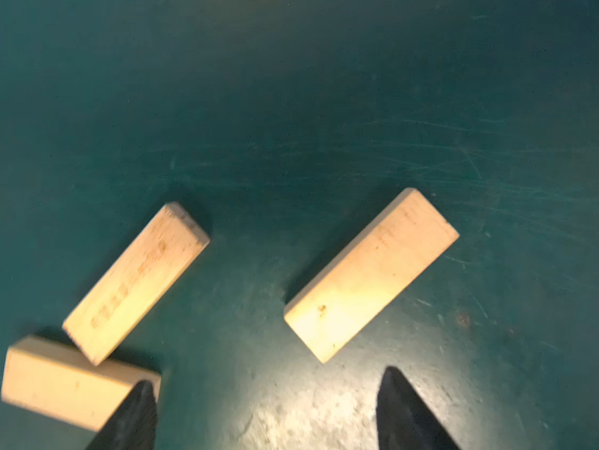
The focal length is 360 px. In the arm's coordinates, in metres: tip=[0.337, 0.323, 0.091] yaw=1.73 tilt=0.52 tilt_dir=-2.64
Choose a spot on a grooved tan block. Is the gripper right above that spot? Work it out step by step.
Grooved tan block: at (409, 235)
Going straight down, the gripper lands at: (275, 309)
Offset right in the image: about 0.056 m
Offset up in the image: about 0.034 m
Image right, in the arm's axes = (cos(yaw), sin(yaw)) = (cos(1.73), sin(1.73)) = (-0.159, 0.987)
Image up, in the arm's axes = (-sin(yaw), cos(yaw)) = (-0.987, -0.159)
Move = offset right * image right + offset up * image up = 0.056 * (-0.159, 0.987) + 0.034 * (-0.987, -0.159) = (-0.042, 0.050) m
New position = tip + move = (0.337, 0.323) + (-0.042, 0.050) = (0.295, 0.373) m
Length of the move = sqrt((-0.042)^2 + 0.050^2) = 0.065 m
Lined up (within 0.02 m)? 0.065 >= 0.02, so no
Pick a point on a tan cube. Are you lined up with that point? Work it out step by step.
Tan cube: at (52, 383)
Going straight down, the gripper lands at: (275, 309)
Offset right in the image: about -0.106 m
Offset up in the image: about -0.035 m
Image right, in the arm's axes = (cos(yaw), sin(yaw)) = (cos(1.73), sin(1.73)) = (-0.159, 0.987)
Image up, in the arm's axes = (-sin(yaw), cos(yaw)) = (-0.987, -0.159)
Move = offset right * image right + offset up * image up = -0.106 * (-0.159, 0.987) + (-0.035) * (-0.987, -0.159) = (0.051, -0.099) m
New position = tip + move = (0.337, 0.323) + (0.051, -0.099) = (0.388, 0.224) m
Length of the move = sqrt(0.051^2 + (-0.099)^2) = 0.111 m
Lined up (within 0.02 m)? 0.111 >= 0.02, so no
